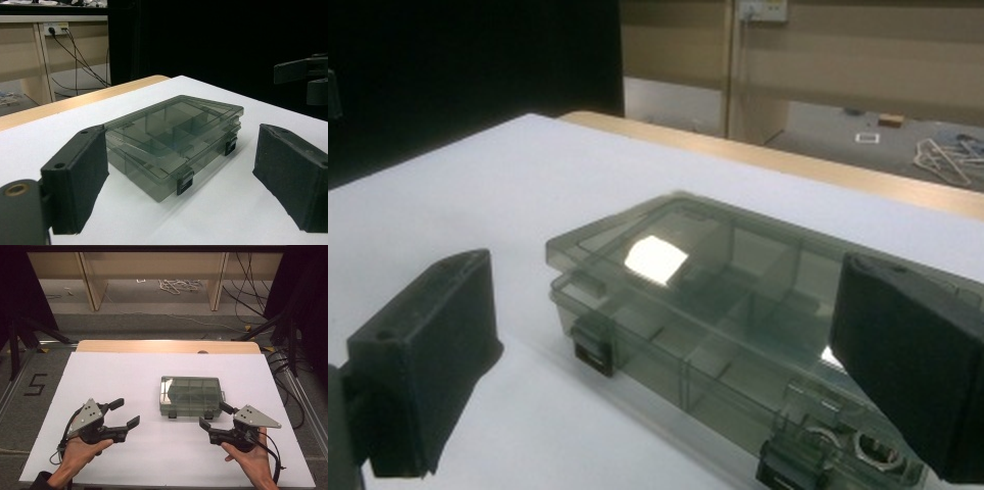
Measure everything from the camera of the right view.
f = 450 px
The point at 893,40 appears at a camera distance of 143 cm.
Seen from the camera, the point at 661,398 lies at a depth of 24 cm.
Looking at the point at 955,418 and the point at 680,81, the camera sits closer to the point at 955,418.
